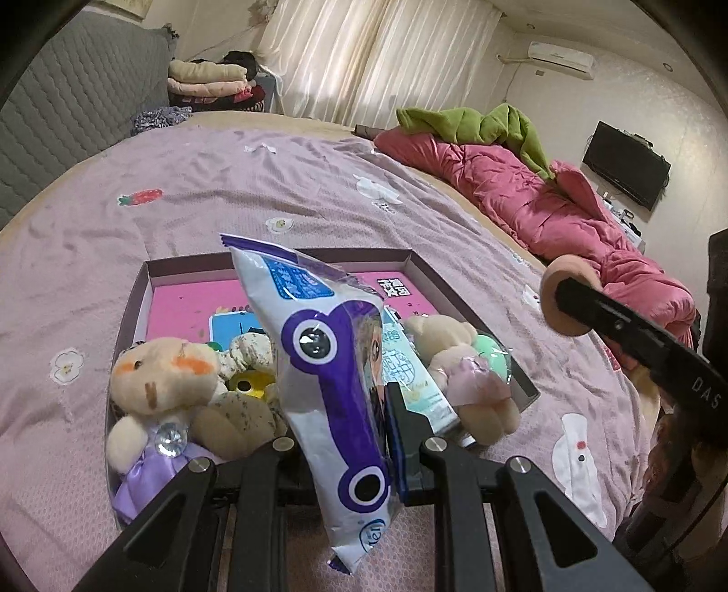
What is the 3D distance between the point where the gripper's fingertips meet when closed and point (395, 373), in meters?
0.03

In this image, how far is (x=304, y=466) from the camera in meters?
0.07

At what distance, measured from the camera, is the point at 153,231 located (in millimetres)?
258

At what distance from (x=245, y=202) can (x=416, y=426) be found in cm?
37.4

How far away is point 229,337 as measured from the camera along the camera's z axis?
7.91 inches

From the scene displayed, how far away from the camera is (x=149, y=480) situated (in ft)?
0.22

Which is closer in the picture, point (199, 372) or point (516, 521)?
point (516, 521)

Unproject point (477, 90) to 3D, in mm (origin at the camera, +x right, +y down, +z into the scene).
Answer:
(1326, -2583, 2168)

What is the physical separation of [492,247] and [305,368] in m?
0.53

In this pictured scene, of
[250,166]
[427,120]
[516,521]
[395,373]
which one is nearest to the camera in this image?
[516,521]

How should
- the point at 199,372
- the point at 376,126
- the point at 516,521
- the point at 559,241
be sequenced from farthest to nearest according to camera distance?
the point at 376,126, the point at 559,241, the point at 199,372, the point at 516,521

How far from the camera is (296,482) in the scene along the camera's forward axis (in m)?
0.07

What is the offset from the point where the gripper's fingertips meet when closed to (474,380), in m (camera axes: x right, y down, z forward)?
(0.069, 0.002, 0.026)

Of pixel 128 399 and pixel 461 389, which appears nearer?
pixel 128 399

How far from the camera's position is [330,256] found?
0.29 meters

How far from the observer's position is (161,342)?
0.343 ft

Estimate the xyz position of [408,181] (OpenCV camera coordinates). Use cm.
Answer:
(11.6, -33.8, 62.1)

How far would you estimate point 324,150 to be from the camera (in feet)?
2.12

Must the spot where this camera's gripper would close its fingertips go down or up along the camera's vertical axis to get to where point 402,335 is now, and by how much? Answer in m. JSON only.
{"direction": "up", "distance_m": 0.025}

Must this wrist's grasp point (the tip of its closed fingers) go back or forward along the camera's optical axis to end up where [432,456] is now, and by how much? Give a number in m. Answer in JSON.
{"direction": "back", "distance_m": 0.057}

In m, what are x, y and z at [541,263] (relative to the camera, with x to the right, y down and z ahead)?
(0.478, -0.147, 0.621)

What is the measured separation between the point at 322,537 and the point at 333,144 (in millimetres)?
937

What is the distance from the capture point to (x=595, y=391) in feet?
0.92

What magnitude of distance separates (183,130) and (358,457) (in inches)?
36.50

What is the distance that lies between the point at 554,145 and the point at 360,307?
3007 millimetres

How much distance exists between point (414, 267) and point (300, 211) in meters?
0.17
